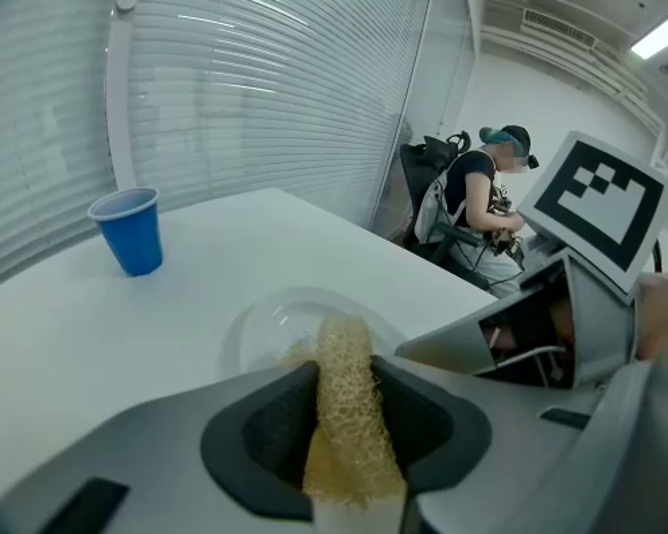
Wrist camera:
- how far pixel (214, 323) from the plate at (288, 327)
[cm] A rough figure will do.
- approx. 6 centimetres
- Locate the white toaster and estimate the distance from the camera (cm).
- not found
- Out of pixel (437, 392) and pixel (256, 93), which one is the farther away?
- pixel (256, 93)
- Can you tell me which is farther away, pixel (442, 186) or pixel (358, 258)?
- pixel (442, 186)
